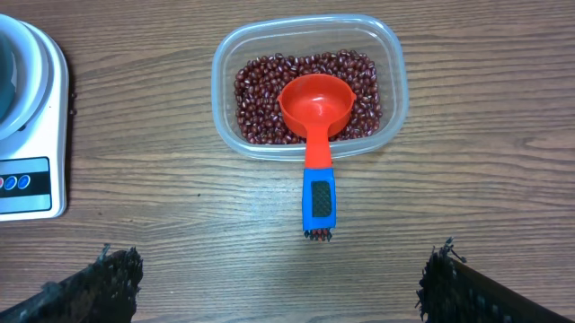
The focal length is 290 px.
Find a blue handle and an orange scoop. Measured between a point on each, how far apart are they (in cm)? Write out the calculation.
Blue handle: at (318, 200), depth ≈ 20.0 cm
Orange scoop: at (316, 98), depth ≈ 28.4 cm
Offset in the image plane ≈ 8.8 cm
Depth offset = 28.4 − 20.0 = 8.4 cm
Total distance = √(offset in the image plane² + depth offset²) = √(8.8² + 8.4²) = 12.2 cm
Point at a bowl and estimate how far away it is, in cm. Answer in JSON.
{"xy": [308, 35], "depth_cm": 25.5}
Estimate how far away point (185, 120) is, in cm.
31.6
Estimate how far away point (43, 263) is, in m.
0.303
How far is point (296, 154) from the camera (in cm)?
23.4
